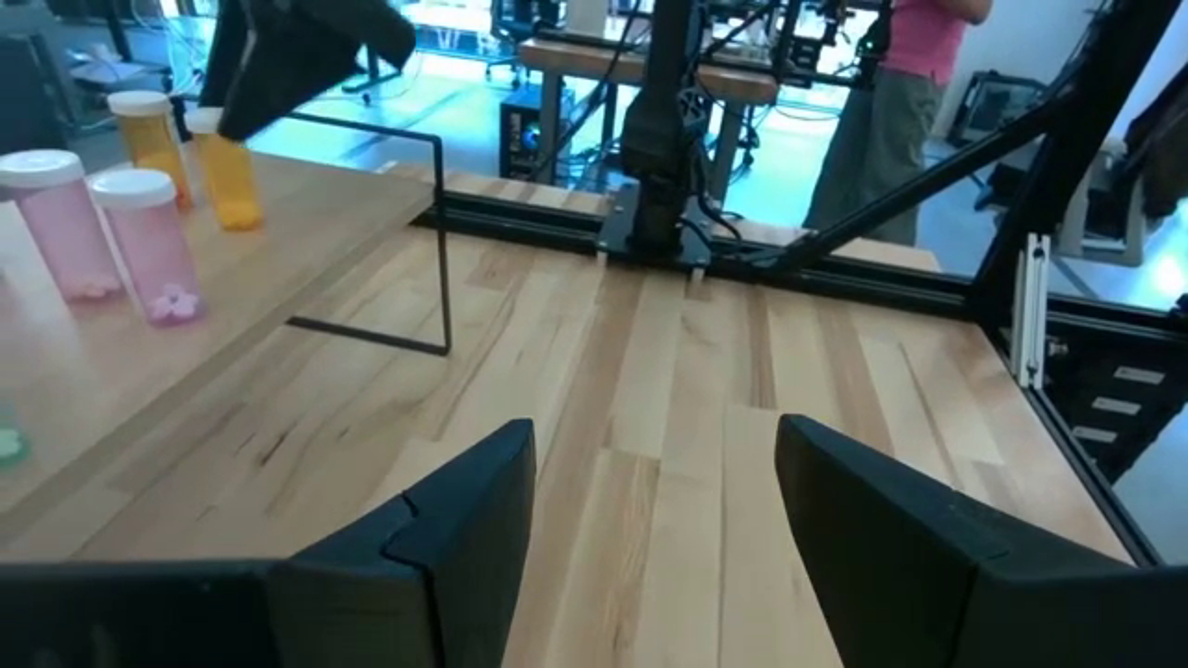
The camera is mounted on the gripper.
* **object length the pink medicine bottle at x=134, y=193:** 65 millimeters.
* **camera range to the pink medicine bottle at x=134, y=193:** 228 millimeters.
